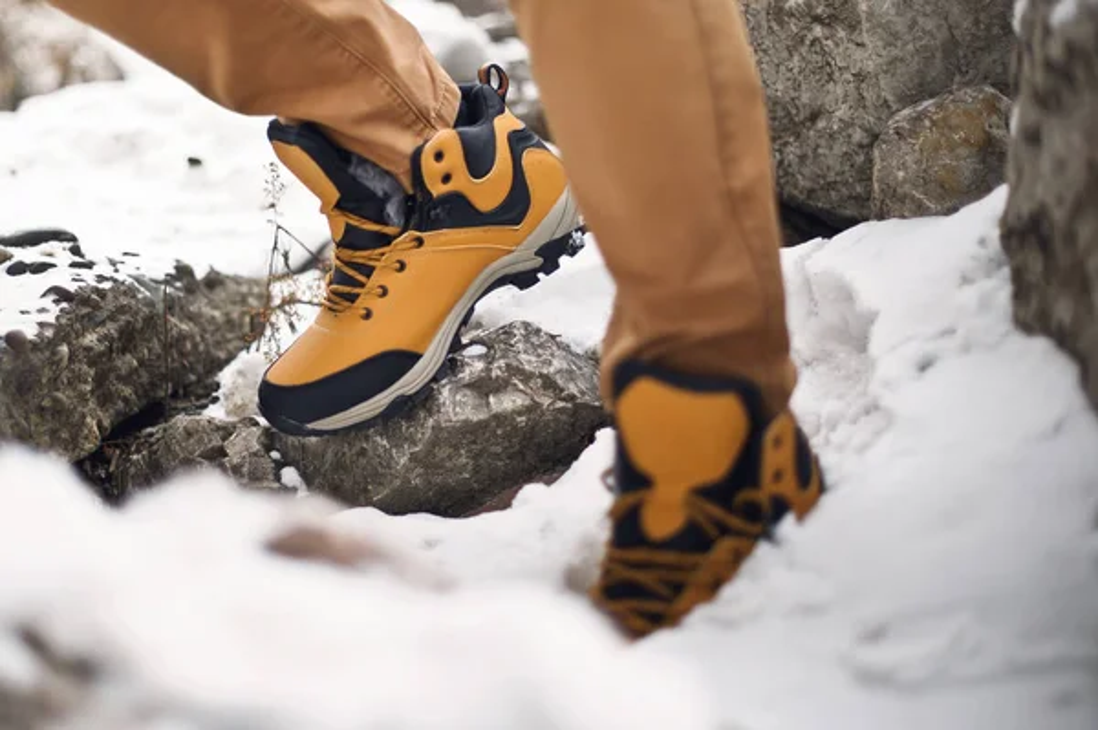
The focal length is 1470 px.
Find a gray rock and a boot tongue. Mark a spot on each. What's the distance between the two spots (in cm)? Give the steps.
Gray rock: at (465, 432), depth: about 113.6 cm
Boot tongue: at (343, 193), depth: about 107.5 cm
Offset across the image: about 19.8 cm
Depth offset = 113.6 - 107.5 = 6.1 cm
Straight-line distance = sqrt(offset across the image^2 + depth offset^2) = sqrt(19.8^2 + 6.1^2) = 20.7 cm
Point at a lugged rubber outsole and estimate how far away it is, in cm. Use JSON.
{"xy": [456, 346], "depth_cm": 115.8}
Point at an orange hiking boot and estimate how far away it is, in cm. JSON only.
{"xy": [418, 264], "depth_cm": 108.7}
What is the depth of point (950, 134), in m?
1.124
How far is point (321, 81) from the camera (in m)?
1.041
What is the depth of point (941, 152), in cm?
111.9
